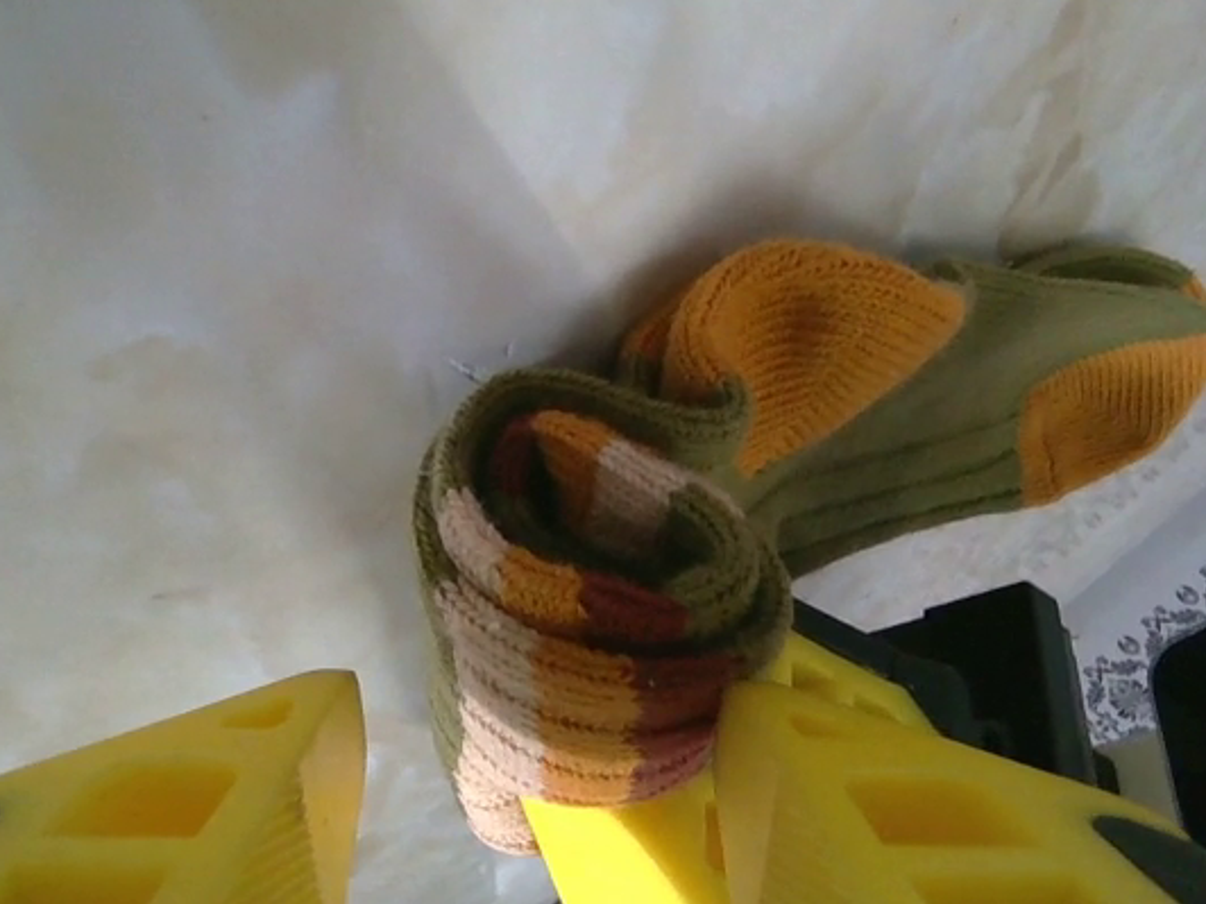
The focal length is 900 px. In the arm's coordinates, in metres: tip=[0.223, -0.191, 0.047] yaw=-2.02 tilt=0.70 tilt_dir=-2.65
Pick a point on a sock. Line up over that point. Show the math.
Sock: pixel (601, 590)
Spot straight below the gripper: (384, 493)
Offset right in the image ~ 0.008 m
Offset up in the image ~ 0.017 m, ignoring height (the point only appears below the landing spot because of the viewpoint)
Image right, in the arm's axes = (cos(yaw), sin(yaw)) = (cos(-2.02), sin(-2.02)) = (-0.434, -0.901)
Image up, in the arm's axes = (-sin(yaw), cos(yaw)) = (0.901, -0.434)
Move = offset right * image right + offset up * image up = 0.008 * (-0.434, -0.901) + 0.017 * (0.901, -0.434) = (0.012, -0.015) m
New position = tip + move = (0.223, -0.191) + (0.012, -0.015) = (0.235, -0.206) m
Distance to move = sqrt(0.012**2 + (-0.015)**2) = 0.019 m
Lined up to begin with (within 0.02 m)? 0.019 < 0.02, so yes
